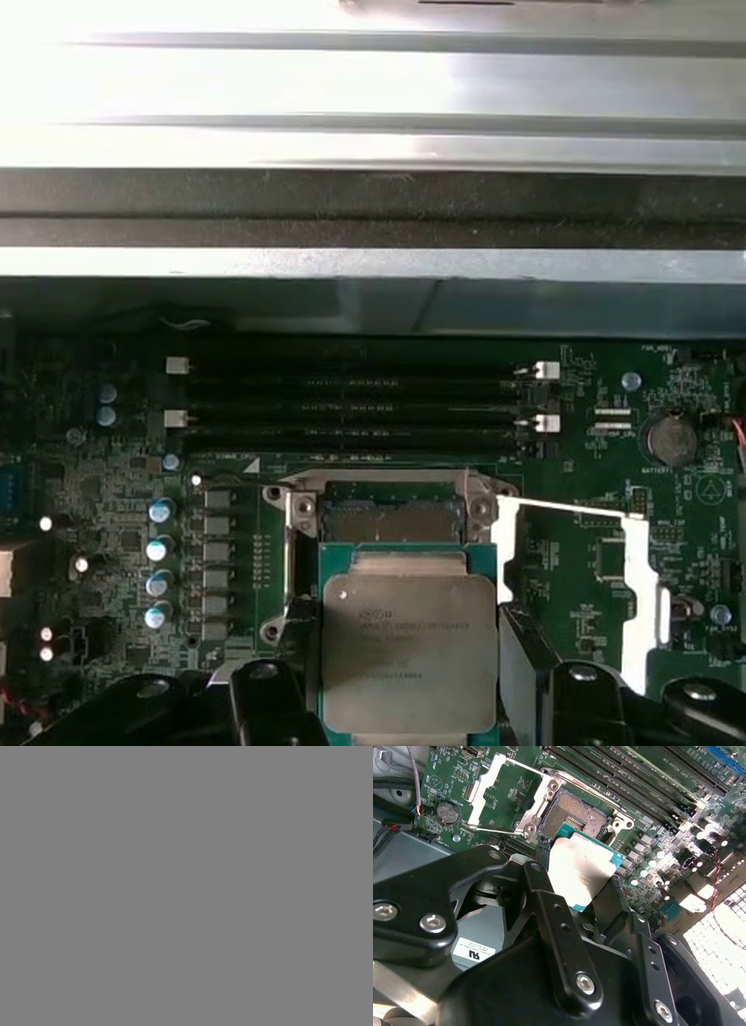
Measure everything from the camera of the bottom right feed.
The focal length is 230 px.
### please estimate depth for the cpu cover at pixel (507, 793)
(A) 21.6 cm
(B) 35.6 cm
A

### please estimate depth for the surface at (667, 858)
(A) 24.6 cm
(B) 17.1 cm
A

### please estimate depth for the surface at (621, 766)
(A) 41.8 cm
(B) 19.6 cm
B

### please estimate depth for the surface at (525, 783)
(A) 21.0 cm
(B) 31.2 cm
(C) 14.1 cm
A

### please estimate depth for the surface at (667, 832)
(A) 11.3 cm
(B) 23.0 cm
B

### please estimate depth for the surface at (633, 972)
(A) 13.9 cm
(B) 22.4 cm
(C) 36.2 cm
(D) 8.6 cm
D

